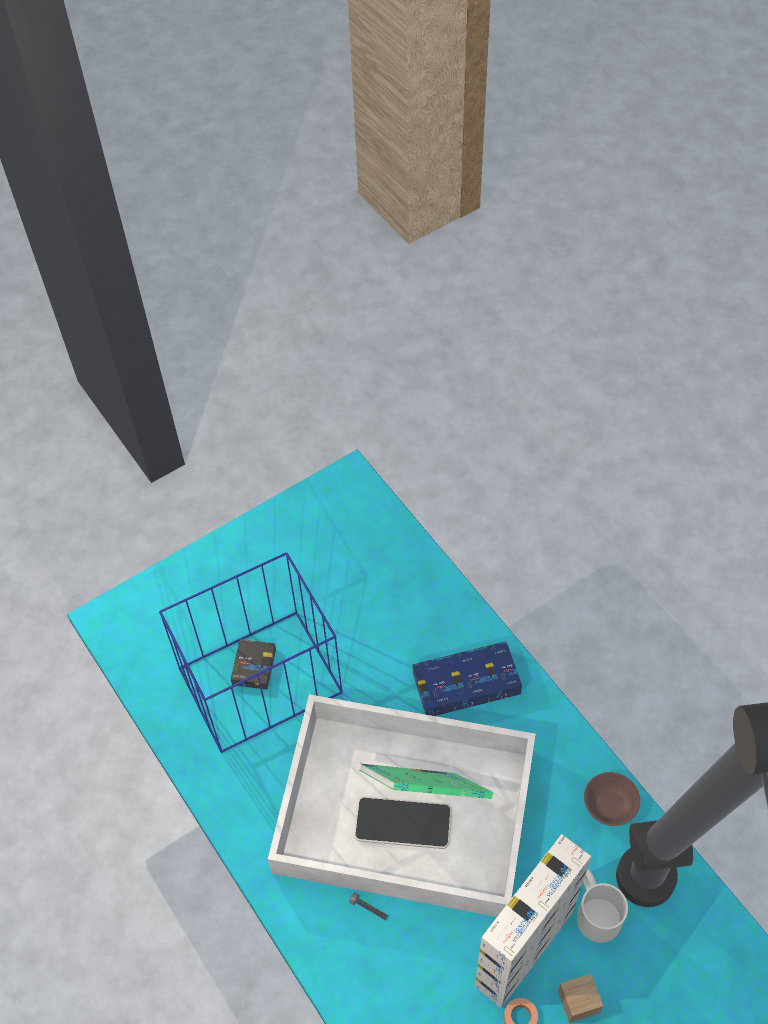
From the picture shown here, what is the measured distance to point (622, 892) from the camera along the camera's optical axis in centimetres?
216.2

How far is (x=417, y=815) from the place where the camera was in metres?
2.241

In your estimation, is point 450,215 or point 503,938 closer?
point 503,938

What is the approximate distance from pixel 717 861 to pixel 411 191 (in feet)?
6.616

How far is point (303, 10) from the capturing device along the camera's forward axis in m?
4.562

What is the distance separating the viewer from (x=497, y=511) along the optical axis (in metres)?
3.404

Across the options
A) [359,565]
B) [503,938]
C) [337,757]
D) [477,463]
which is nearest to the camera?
[503,938]

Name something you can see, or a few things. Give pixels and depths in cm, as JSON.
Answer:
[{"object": "box", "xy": [253, 663], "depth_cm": 239.1}]

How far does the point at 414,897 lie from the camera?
2.156 m

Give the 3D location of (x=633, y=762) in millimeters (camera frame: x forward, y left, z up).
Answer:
(3018, -576, -578)

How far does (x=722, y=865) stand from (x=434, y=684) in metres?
0.968

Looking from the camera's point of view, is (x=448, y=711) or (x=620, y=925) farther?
(x=448, y=711)

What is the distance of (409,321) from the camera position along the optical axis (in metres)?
3.768

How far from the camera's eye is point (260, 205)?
4041mm

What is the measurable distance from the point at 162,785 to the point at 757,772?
189.1cm

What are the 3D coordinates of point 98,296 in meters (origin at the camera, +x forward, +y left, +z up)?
(2.876, 0.628, 0.474)

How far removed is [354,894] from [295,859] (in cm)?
11.8

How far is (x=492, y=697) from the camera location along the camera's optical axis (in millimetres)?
2350
